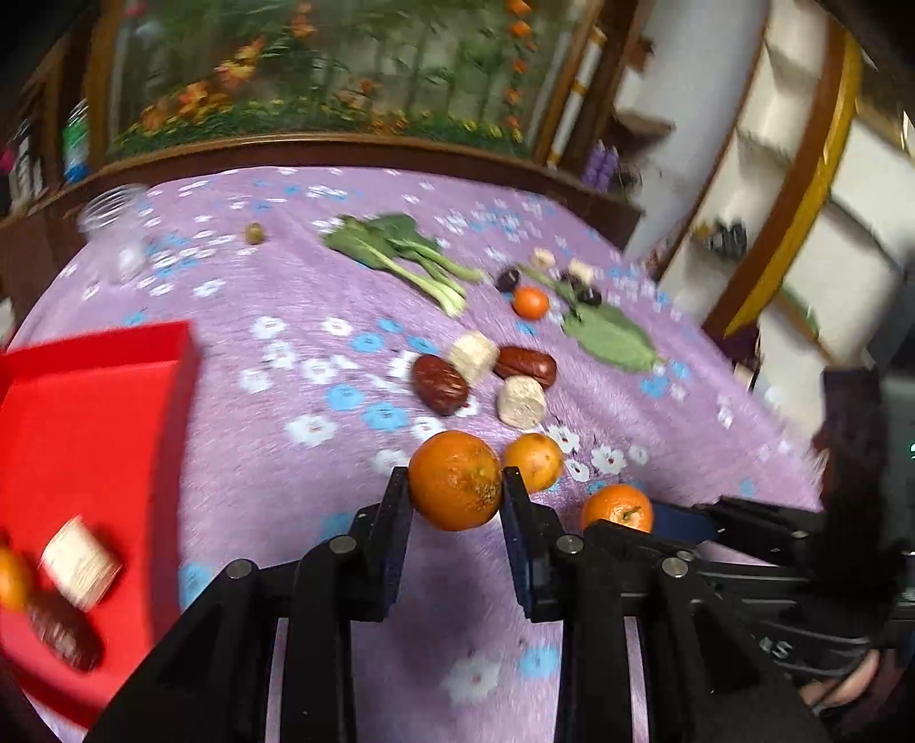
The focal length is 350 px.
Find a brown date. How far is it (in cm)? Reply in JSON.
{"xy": [440, 385], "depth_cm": 20.3}
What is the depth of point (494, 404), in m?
0.235
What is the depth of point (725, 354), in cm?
106.8
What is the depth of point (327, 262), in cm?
30.2
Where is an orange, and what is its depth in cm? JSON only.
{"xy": [456, 473], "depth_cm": 10.2}
